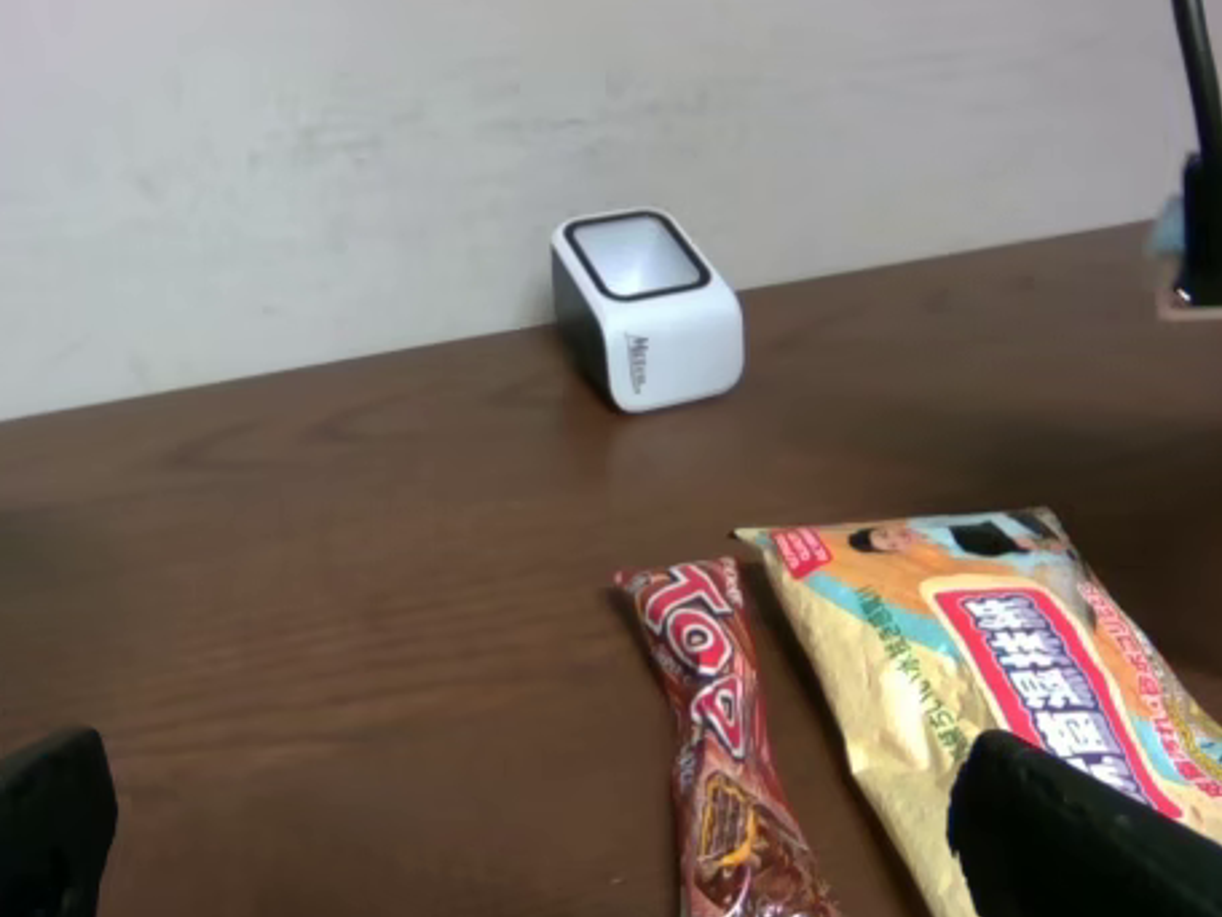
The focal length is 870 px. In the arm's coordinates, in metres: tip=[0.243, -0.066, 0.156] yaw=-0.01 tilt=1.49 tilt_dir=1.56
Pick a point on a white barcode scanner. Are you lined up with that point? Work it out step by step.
White barcode scanner: at (647, 307)
Where the gripper would land if lowered vertically: below the image
Error right in the image: about 0.064 m
Error up in the image: about 0.415 m
Image right, in the arm's axes = (cos(yaw), sin(yaw)) = (cos(-0.01), sin(-0.01)) = (1.000, -0.010)
Image up, in the arm's axes = (-sin(yaw), cos(yaw)) = (0.010, 1.000)
Move = error right * image right + error up * image up = 0.064 * (1.000, -0.010) + 0.415 * (0.010, 1.000) = (0.068, 0.414) m
Target = tip + move = (0.243, -0.066) + (0.068, 0.414) = (0.311, 0.348) m
Length of the move = sqrt(0.068^2 + 0.414^2) = 0.420 m
Lined up (within 0.02 m)? 0.420 >= 0.02, so no
